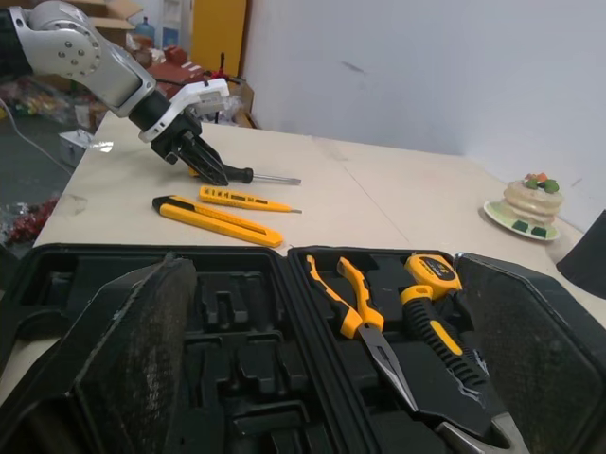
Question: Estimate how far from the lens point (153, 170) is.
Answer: 0.476 meters.

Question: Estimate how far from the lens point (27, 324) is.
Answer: 0.221 meters.

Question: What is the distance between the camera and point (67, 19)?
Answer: 0.348 meters.

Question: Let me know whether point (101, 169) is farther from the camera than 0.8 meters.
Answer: No.

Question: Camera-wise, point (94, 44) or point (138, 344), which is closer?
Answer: Point (138, 344).

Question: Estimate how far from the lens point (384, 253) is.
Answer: 0.374 meters.

